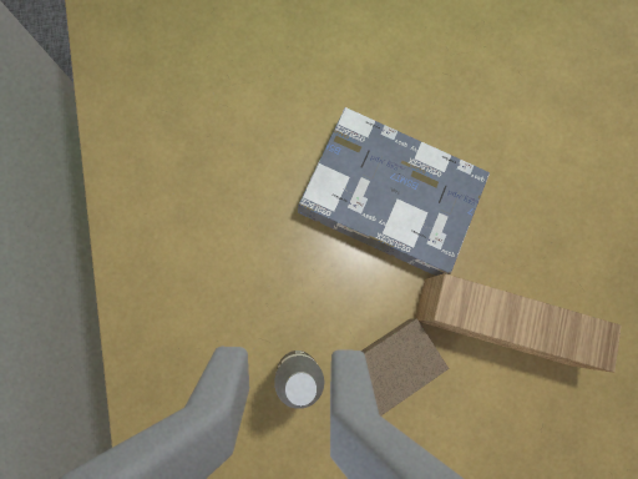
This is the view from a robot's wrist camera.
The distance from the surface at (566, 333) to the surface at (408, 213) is 241 mm.
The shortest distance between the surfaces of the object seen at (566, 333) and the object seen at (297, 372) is 148 mm.
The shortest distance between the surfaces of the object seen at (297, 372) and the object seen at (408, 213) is 169 mm.
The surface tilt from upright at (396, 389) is 90°.
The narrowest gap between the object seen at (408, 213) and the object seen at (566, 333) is 9 mm.
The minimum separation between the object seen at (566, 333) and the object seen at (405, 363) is 5 mm.
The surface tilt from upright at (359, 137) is 90°.
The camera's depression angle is 79°.
